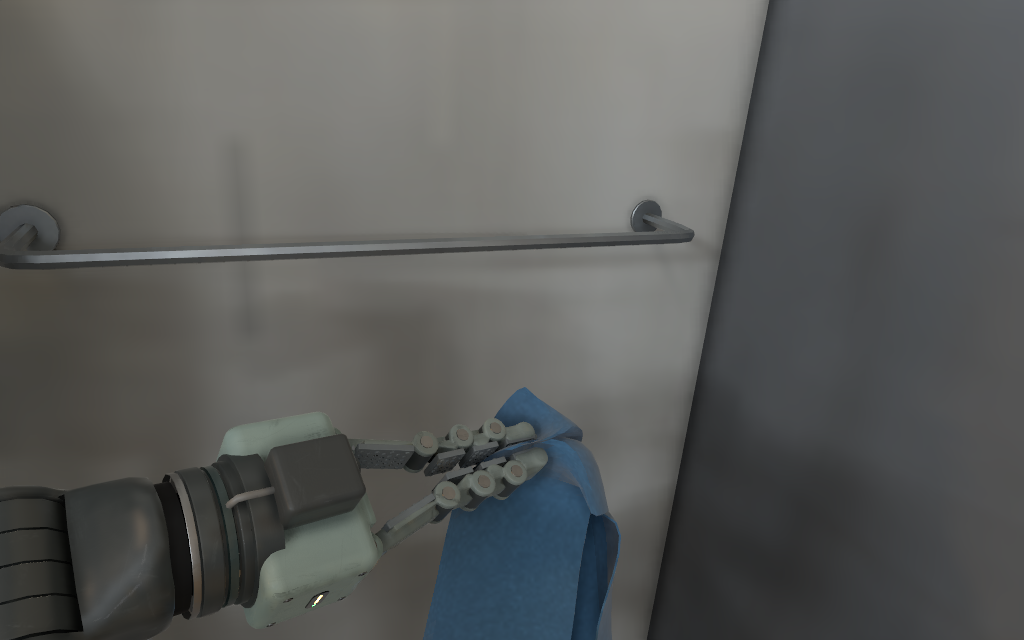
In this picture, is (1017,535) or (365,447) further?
(1017,535)

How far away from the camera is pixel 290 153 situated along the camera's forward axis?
0.671 m

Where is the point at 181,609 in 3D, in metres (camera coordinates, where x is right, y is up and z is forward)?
(-0.136, -0.119, 0.263)

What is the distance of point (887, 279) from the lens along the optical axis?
2.378ft

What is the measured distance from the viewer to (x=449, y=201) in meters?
0.760

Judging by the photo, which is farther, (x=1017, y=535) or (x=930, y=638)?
(x=930, y=638)

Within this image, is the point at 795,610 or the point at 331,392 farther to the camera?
the point at 795,610

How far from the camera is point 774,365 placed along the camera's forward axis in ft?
2.911

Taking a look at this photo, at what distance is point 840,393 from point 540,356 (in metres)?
0.384

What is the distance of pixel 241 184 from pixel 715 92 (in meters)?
0.609

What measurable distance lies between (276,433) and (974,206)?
0.681 meters

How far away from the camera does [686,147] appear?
0.869 m

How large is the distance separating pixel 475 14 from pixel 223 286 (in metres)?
0.403

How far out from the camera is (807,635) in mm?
873

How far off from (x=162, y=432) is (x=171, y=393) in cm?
4.9

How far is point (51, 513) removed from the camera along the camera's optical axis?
0.253 m

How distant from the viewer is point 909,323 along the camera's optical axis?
27.77 inches

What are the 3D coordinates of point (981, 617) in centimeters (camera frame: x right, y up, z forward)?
(48.5, -30.8, 66.1)

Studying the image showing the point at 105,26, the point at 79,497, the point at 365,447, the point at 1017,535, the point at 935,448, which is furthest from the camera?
the point at 935,448

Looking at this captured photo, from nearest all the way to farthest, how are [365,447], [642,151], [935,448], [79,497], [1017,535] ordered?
[79,497], [365,447], [1017,535], [935,448], [642,151]

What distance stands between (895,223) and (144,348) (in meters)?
0.830

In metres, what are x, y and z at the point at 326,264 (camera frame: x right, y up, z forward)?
(-0.211, 0.063, 0.727)

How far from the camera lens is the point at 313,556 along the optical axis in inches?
10.91
